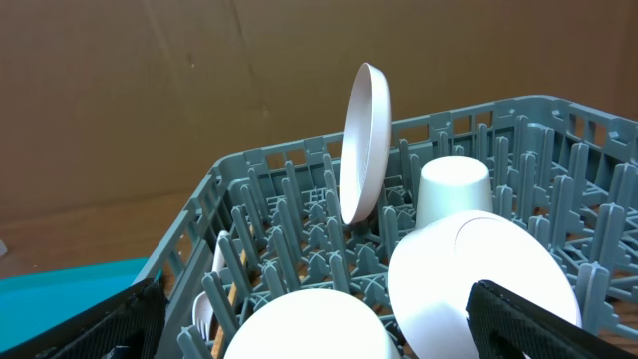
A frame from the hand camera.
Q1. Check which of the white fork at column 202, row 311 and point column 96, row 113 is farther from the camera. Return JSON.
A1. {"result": "point column 96, row 113"}

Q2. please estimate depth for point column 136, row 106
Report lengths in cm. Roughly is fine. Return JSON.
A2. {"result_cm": 60}

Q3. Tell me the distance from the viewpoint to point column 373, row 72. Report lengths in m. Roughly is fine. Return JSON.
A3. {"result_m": 0.32}

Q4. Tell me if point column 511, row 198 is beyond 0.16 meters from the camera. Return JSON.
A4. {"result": true}

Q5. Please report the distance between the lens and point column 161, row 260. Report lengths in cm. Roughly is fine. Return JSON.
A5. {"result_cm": 29}

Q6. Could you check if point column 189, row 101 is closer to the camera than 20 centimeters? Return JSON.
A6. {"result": false}

